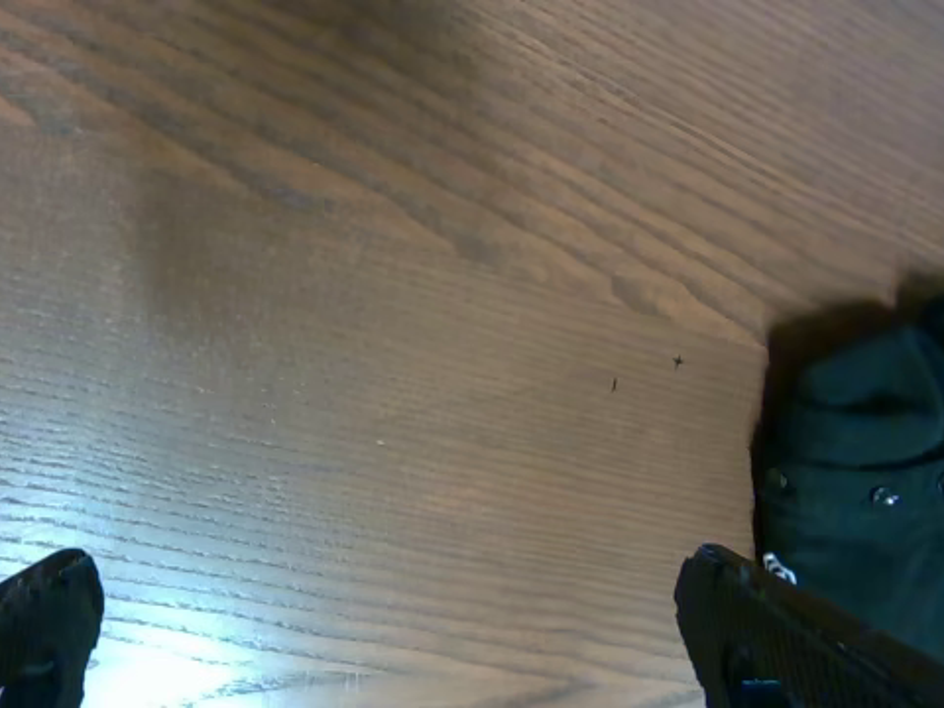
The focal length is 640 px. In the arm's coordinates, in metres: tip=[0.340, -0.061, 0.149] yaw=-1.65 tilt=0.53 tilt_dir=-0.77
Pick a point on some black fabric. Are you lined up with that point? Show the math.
Black fabric: pixel (884, 482)
Spot straight below the gripper: (244, 417)
Offset right in the picture: about 0.286 m
Offset up in the picture: about -0.036 m
Picture right, in the arm's axes = (cos(yaw), sin(yaw)) = (cos(-1.65), sin(-1.65)) = (-0.079, -0.997)
Picture up, in the arm's axes = (-sin(yaw), cos(yaw)) = (0.997, -0.079)
Move = offset right * picture right + offset up * picture up = 0.286 * (-0.079, -0.997) + (-0.036) * (0.997, -0.079) = (-0.058, -0.282) m
Target = tip + move = (0.340, -0.061) + (-0.058, -0.282) = (0.282, -0.343) m
Distance to move = sqrt((-0.058)^2 + (-0.282)^2) = 0.288 m
Lined up (within 0.02 m)? 0.288 >= 0.02, so no
